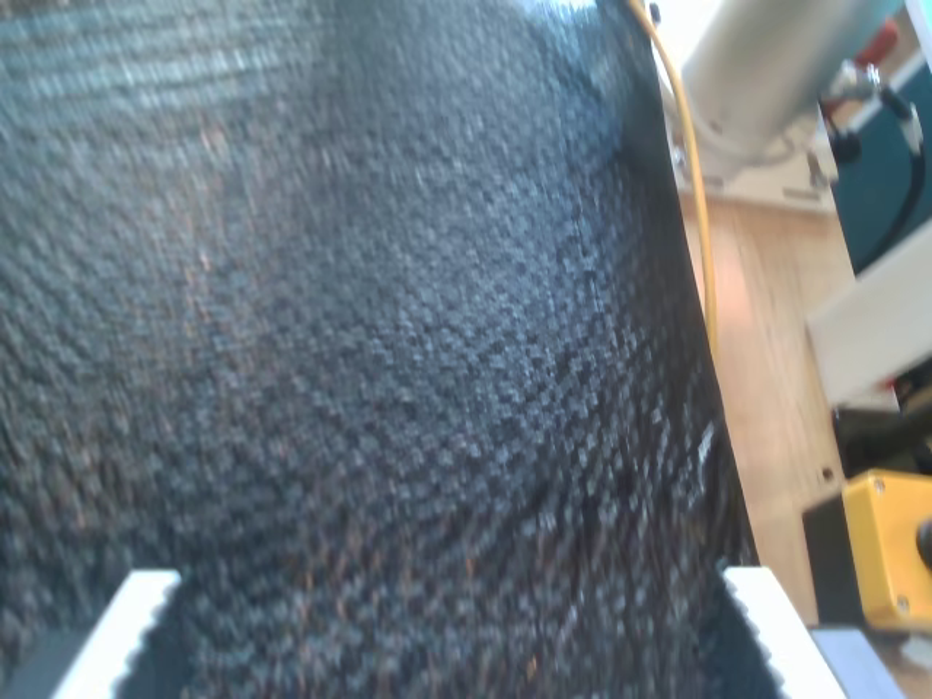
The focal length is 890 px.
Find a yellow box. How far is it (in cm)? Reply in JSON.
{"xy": [881, 561], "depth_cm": 43.3}
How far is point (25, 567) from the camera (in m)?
0.30
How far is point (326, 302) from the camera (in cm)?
37.6
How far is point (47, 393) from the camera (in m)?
0.33
